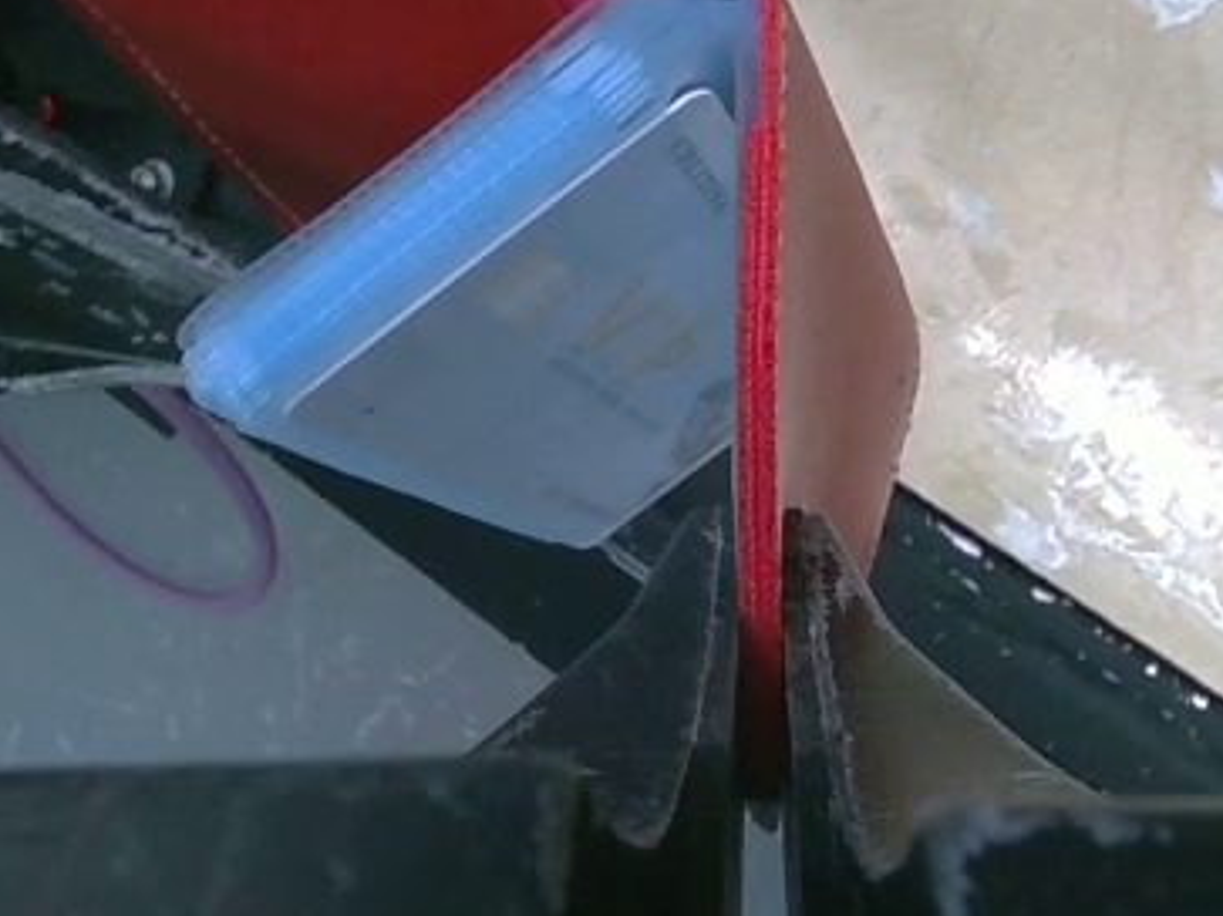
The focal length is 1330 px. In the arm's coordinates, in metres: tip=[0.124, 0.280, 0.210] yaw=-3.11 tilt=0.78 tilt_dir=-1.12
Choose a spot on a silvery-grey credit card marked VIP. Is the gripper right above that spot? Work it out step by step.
Silvery-grey credit card marked VIP: pixel (493, 338)
Spot straight below the gripper: (1068, 321)
Error right in the image ≈ -0.019 m
Error up in the image ≈ 0.026 m
Image right, in the arm's axes = (cos(yaw), sin(yaw)) = (cos(-3.11), sin(-3.11)) = (-1.000, -0.032)
Image up, in the arm's axes = (-sin(yaw), cos(yaw)) = (0.032, -1.000)
Move = error right × image right + error up × image up = -0.019 × (-1.000, -0.032) + 0.026 × (0.032, -1.000) = (0.020, -0.025) m
Target = tip + move = (0.124, 0.280) + (0.020, -0.025) = (0.144, 0.255) m
Distance to move = √(0.020² + (-0.025)²) = 0.032 m
Lined up (within 0.02 m)? 0.032 ≥ 0.02, so no
